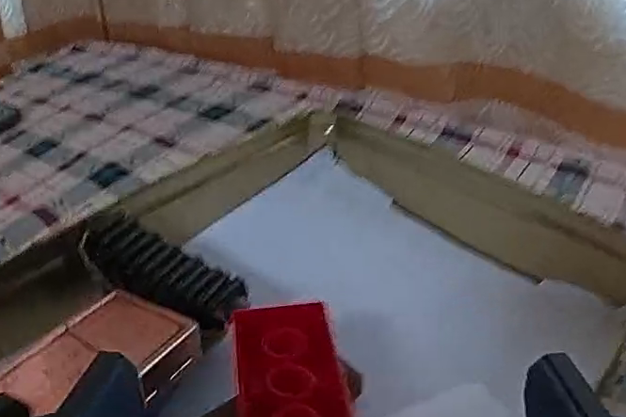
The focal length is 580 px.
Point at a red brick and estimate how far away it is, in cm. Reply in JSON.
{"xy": [290, 397], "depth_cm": 15.7}
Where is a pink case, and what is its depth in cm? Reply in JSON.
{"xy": [122, 326], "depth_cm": 19.1}
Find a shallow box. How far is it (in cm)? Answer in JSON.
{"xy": [509, 216], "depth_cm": 26.5}
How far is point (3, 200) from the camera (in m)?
0.335
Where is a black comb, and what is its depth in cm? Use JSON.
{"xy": [168, 271], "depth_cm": 21.1}
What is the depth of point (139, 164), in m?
0.369
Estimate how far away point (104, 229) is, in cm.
21.9
